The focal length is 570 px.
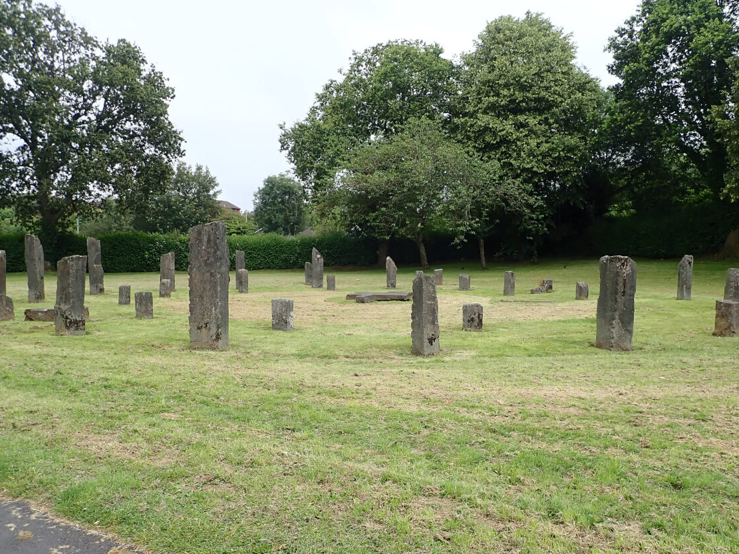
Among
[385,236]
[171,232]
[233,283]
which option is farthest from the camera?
[171,232]

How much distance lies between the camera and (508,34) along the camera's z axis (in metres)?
32.9

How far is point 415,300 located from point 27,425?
5.85 metres

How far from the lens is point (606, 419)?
595 centimetres

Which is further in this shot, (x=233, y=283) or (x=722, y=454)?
(x=233, y=283)

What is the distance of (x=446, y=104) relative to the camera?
36.4 metres

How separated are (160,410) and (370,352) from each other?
4171 millimetres

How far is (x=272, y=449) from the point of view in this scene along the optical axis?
520cm

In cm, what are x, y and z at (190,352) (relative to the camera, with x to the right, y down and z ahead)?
(-297, 126, 955)

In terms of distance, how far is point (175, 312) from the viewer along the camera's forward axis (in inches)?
595

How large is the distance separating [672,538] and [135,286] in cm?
2384

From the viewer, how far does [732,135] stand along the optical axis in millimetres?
23543

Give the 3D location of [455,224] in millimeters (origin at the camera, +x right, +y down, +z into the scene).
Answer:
(4618, -2803, 30473)

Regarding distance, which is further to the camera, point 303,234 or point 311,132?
point 303,234

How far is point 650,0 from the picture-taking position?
30.2 metres

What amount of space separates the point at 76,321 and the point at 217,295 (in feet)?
11.2

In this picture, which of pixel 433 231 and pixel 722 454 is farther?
pixel 433 231

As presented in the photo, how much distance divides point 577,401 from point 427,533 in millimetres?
3408

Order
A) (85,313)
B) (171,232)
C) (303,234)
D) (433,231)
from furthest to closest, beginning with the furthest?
(303,234), (171,232), (433,231), (85,313)

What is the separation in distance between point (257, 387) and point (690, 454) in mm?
4797

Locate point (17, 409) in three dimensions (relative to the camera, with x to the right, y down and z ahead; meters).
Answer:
(-3.80, 1.43, 6.25)

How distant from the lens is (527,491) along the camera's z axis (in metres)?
4.36

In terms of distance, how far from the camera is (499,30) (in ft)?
110
